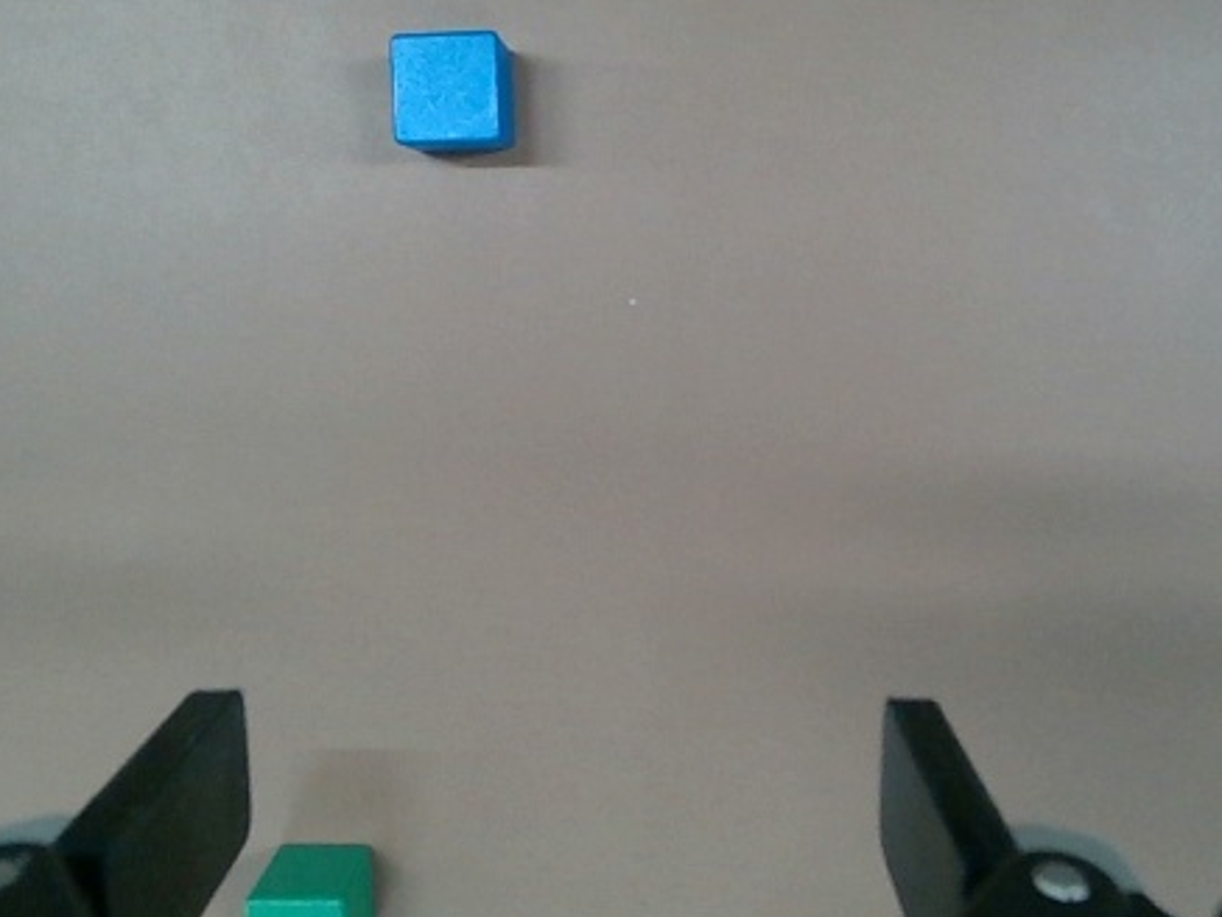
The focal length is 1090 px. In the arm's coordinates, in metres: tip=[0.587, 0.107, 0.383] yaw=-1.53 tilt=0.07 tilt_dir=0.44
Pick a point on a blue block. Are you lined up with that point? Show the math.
Blue block: pixel (451, 76)
Where the gripper would land: (640, 410)
Error right in the picture ≈ -0.082 m
Error up in the picture ≈ 0.158 m
Picture right, in the arm's axes = (cos(yaw), sin(yaw)) = (cos(-1.53), sin(-1.53)) = (0.041, -0.999)
Picture up, in the arm's axes = (-sin(yaw), cos(yaw)) = (0.999, 0.041)
Move = error right * picture right + error up * picture up = -0.082 * (0.041, -0.999) + 0.158 * (0.999, 0.041) = (0.154, 0.088) m
Target = tip + move = (0.587, 0.107) + (0.154, 0.088) = (0.741, 0.195) m
Distance to move = sqrt(0.154^2 + 0.088^2) = 0.177 m
Lined up (within 0.02 m)? 0.177 >= 0.02, so no
